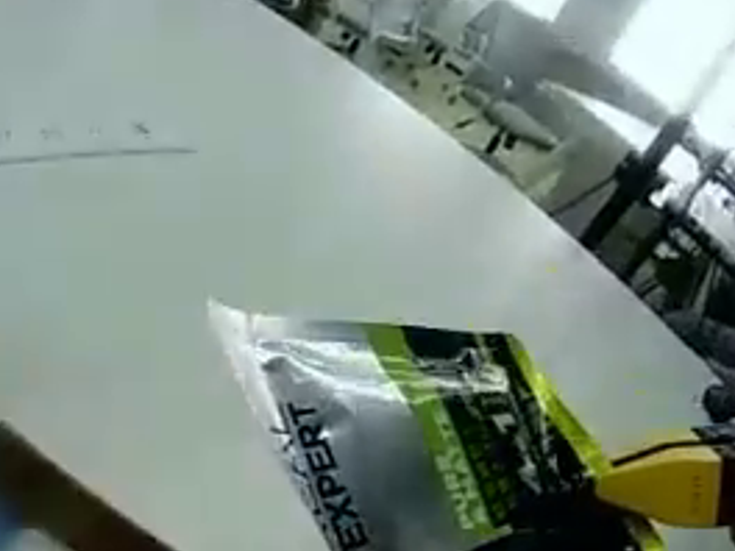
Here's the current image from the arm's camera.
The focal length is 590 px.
The spot at pixel (527, 26) appears at a camera distance of 2.97 metres.
The distance of the spot at pixel (558, 4) from the spot at pixel (574, 54) is about 0.46 metres.
Seen from the camera, the spot at pixel (6, 271) lies at a depth of 0.29 metres.
The segment joining the spot at pixel (204, 51) and the spot at pixel (6, 271) has a length of 0.49 metres.
The estimated depth of the spot at pixel (558, 4) from the camera is 3.85 metres.
For the spot at pixel (533, 134) versus the spot at pixel (574, 54), the deeper object is the spot at pixel (574, 54).
The camera's distance to the spot at pixel (204, 51) comes out to 0.69 metres.
The spot at pixel (638, 37) appears at a camera distance of 3.56 metres.
